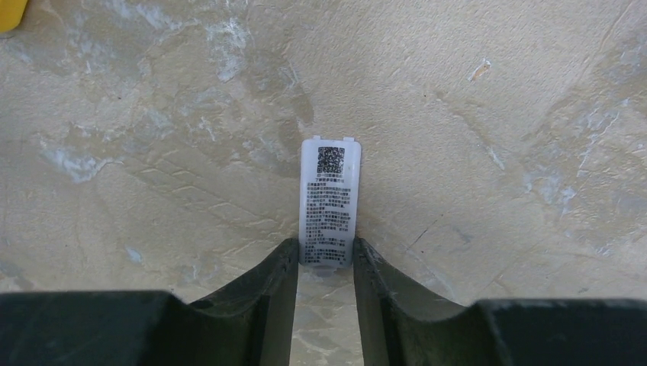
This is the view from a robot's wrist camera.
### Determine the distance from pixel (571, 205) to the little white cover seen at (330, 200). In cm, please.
10.7cm or so.

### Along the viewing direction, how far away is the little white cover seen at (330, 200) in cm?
14.2cm, roughly.

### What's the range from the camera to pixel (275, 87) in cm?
About 12.6cm.

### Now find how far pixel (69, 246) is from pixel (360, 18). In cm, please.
approx 16.2cm

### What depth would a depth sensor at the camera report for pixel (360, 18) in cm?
The camera is 11.8cm from pixel (360, 18).

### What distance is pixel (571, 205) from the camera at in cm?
Around 14.6cm.

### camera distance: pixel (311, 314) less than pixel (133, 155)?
no

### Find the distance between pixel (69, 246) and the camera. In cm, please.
Roughly 15.2cm from the viewpoint.

